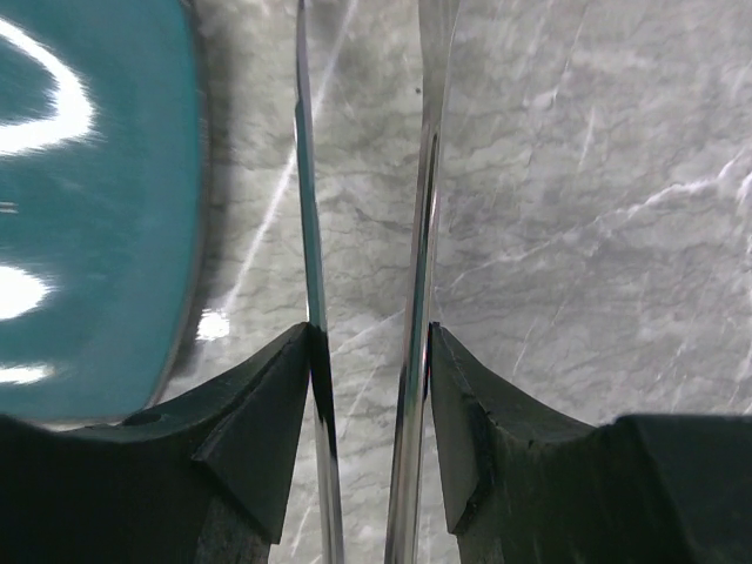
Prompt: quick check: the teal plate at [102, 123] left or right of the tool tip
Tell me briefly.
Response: Left!

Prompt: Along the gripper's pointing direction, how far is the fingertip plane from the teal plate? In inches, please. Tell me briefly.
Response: Looks like 2.7 inches.

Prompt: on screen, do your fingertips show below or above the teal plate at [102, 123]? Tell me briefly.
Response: In the image, the fingertips are below the teal plate at [102, 123].

